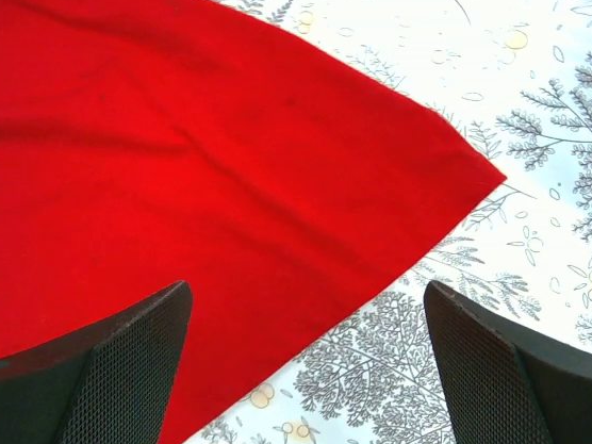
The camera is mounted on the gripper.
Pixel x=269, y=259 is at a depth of twenty-four centimetres.
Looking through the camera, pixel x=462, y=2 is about twenty-three centimetres away.
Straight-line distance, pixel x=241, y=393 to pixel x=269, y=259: eight centimetres.
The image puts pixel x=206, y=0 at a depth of twenty-four centimetres.
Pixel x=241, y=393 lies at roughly twenty-four centimetres from the camera.
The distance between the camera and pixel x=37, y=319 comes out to twenty-five centimetres.
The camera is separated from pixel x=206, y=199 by twenty-four centimetres.
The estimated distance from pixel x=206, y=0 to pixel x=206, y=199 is eleven centimetres.
